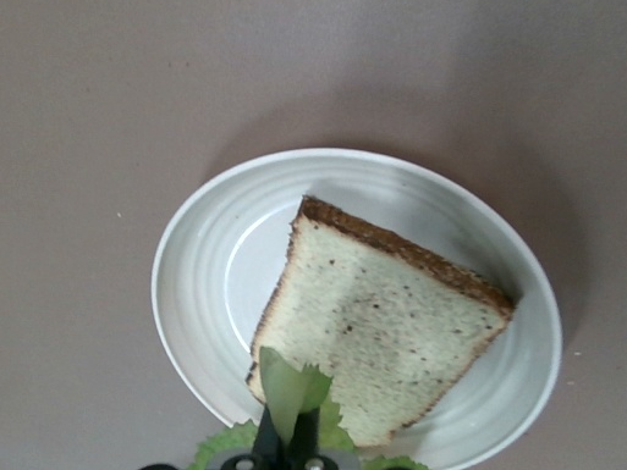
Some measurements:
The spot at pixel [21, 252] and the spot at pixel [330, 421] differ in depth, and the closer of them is the spot at pixel [330, 421].
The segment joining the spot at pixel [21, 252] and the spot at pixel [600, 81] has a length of 324 mm.
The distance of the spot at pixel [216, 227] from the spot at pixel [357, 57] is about 101 mm.
